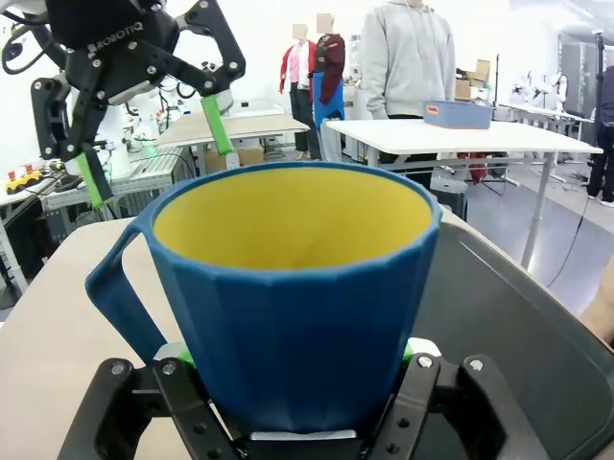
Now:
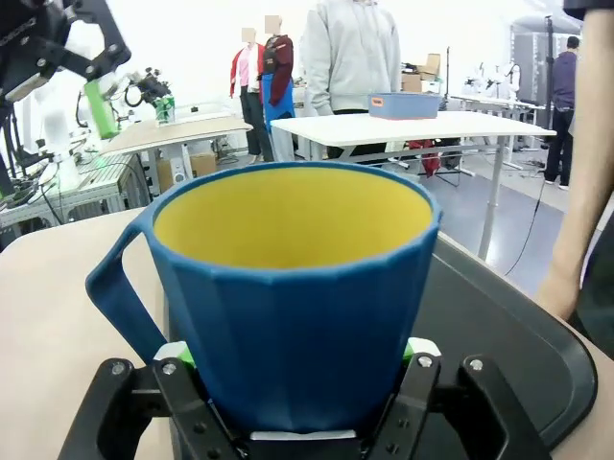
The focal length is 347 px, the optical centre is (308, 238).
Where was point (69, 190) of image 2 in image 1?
[120, 177]
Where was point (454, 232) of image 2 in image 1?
[499, 241]
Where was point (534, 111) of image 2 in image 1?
[580, 123]
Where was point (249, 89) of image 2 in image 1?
[299, 86]
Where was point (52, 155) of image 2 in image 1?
[104, 143]
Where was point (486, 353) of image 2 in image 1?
[545, 370]
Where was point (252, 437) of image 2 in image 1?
on the gripper
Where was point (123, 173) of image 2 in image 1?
[176, 165]
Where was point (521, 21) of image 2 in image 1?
[569, 30]
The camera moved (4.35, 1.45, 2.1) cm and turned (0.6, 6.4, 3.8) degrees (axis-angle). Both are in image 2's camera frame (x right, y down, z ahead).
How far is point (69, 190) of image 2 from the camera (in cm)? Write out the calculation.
Same point in image 1: (120, 177)
Lens distortion: too large to triangulate
Depth by eye ≈ 116.9 cm
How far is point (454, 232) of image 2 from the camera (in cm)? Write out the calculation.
Same point in image 1: (499, 241)
Lens distortion: too large to triangulate
Depth by eye ≈ 233.0 cm
